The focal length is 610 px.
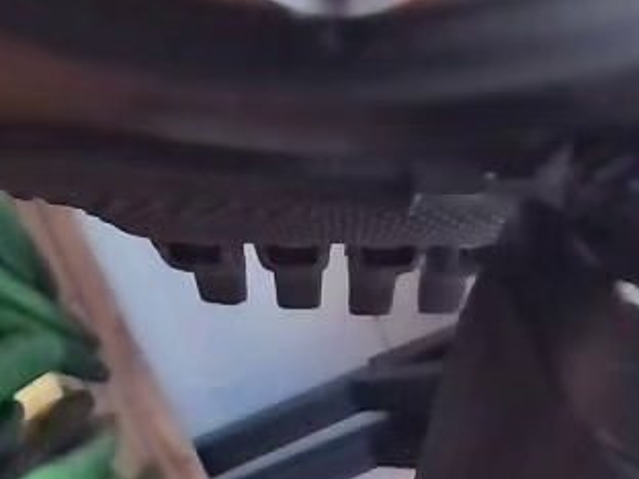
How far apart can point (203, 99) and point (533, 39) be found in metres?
0.021

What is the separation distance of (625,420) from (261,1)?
0.048m

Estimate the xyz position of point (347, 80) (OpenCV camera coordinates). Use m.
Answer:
(0.002, -0.010, 0.043)

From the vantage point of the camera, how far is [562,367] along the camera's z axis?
61mm

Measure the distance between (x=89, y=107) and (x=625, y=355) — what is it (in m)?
0.050

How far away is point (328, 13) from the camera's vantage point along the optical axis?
0.135 feet

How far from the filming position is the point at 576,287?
6.1 cm

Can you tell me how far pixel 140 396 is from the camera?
0.581 metres

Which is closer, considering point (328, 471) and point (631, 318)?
point (631, 318)

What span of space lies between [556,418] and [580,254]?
17 mm

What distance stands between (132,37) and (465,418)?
0.056 meters

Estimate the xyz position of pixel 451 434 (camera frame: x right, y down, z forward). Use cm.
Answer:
(1.7, 2.5, 7.6)

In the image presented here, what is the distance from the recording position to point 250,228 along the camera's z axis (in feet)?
0.220

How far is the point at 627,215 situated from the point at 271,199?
0.032 metres

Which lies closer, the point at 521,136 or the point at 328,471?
the point at 521,136

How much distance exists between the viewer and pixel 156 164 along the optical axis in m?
0.050

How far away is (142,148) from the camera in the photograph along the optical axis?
4.8cm

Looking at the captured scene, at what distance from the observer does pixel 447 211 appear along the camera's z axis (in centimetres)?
6.1

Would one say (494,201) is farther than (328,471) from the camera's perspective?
No

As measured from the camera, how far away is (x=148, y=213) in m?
0.064

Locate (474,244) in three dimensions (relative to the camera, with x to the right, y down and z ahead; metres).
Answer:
(0.019, 0.001, 0.075)
